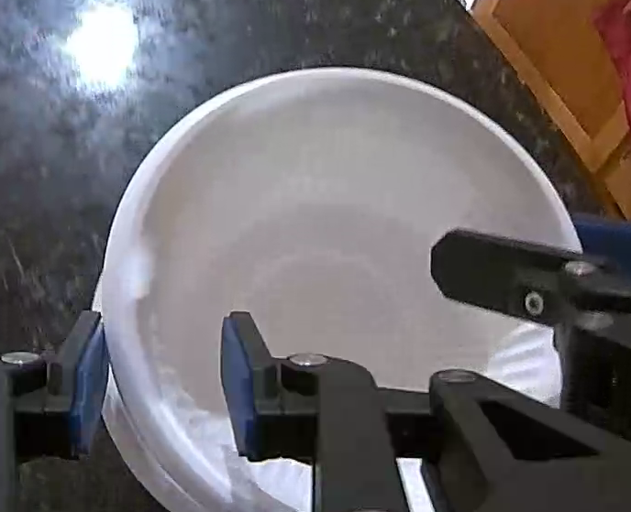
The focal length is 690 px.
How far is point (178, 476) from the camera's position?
0.140m

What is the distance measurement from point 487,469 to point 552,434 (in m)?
0.015

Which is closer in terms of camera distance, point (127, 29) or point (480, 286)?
point (480, 286)

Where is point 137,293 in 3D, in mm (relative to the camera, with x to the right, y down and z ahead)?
(-39, 9, 148)

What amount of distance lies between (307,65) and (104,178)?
0.391 feet

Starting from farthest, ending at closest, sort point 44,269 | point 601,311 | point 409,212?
point 44,269
point 409,212
point 601,311

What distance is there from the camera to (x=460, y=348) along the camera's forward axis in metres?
0.195

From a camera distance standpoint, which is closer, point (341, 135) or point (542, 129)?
point (341, 135)

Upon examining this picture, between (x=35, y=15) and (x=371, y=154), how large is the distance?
20.4 centimetres

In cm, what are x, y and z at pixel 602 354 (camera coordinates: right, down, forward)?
(5.6, 2.0, 12.4)

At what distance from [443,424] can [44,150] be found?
0.731 feet

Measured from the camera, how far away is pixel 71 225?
24.9 centimetres

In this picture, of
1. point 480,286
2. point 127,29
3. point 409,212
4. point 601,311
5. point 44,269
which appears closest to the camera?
point 601,311

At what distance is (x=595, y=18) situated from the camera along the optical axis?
1.386 meters

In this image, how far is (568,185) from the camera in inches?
13.05

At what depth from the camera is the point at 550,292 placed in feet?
0.497

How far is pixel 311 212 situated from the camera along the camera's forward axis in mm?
194

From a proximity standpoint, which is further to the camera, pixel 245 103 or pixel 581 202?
pixel 581 202

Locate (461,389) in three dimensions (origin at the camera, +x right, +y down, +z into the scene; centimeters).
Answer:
(2.2, 2.0, 9.7)

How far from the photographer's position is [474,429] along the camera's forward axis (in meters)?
0.086

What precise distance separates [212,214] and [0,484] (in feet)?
0.380

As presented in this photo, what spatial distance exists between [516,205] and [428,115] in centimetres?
3.6

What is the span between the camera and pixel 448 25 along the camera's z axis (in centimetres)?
37.2
